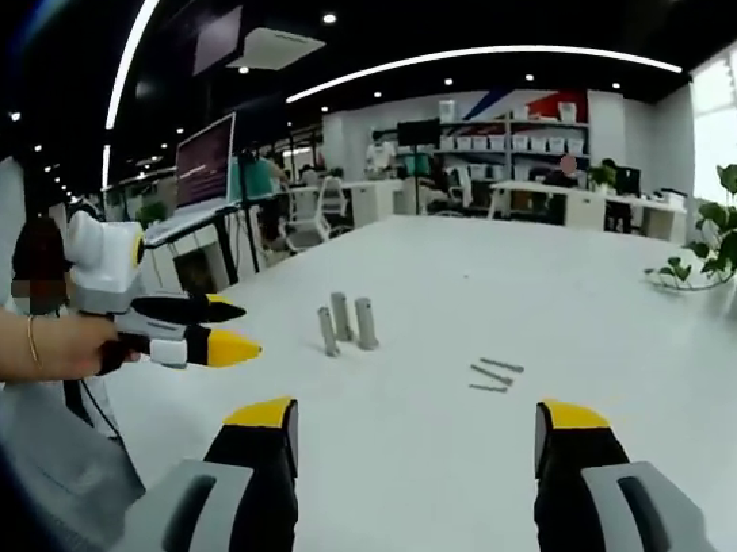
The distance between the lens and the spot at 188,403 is 10.6 in.
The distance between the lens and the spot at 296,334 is 15.9 in.
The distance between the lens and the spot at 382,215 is 144.2 in.
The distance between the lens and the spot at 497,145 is 176.5 in.
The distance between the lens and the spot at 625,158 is 124.9 in.
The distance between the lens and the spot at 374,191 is 137.7 in.
